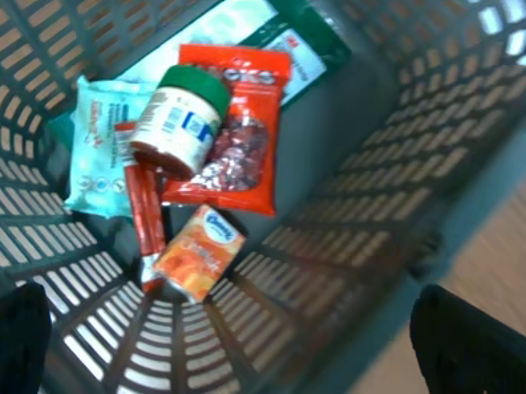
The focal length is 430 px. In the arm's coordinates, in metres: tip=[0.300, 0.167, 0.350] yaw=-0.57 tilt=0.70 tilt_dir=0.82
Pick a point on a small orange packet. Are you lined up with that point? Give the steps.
Small orange packet: pixel (202, 250)
Spot straight below the gripper: (177, 269)
Offset right in the image: about 0.022 m
Offset up in the image: about 0.018 m
Image right, in the arm's axes = (cos(yaw), sin(yaw)) = (cos(-0.57), sin(-0.57)) = (0.842, -0.540)
Image up, in the arm's axes = (-sin(yaw), cos(yaw)) = (0.540, 0.842)
Move = offset right * image right + offset up * image up = 0.022 * (0.842, -0.540) + 0.018 * (0.540, 0.842) = (0.028, 0.003) m
Goal = tip + move = (0.300, 0.167) + (0.028, 0.003) = (0.328, 0.170) m
Length of the move = sqrt(0.028^2 + 0.003^2) = 0.028 m
Lined up (within 0.02 m)? 0.028 >= 0.02, so no
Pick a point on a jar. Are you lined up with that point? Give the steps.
Jar: pixel (185, 113)
Spot straight below the gripper: (177, 269)
Offset right in the image: about 0.000 m
Offset up in the image: about 0.127 m
Image right, in the arm's axes = (cos(yaw), sin(yaw)) = (cos(-0.57), sin(-0.57)) = (0.842, -0.540)
Image up, in the arm's axes = (-sin(yaw), cos(yaw)) = (0.540, 0.842)
Move = offset right * image right + offset up * image up = 0.000 * (0.842, -0.540) + 0.127 * (0.540, 0.842) = (0.069, 0.107) m
Goal = tip + move = (0.300, 0.167) + (0.069, 0.107) = (0.369, 0.274) m
Length of the move = sqrt(0.069^2 + 0.107^2) = 0.127 m
Lined up (within 0.02 m)? 0.127 >= 0.02, so no
